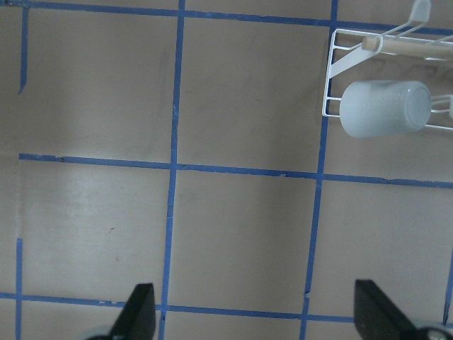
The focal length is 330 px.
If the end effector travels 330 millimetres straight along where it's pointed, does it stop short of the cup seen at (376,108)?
no
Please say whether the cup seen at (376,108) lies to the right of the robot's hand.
yes
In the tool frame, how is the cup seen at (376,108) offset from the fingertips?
right: 163 millimetres, up: 105 millimetres and forward: 242 millimetres
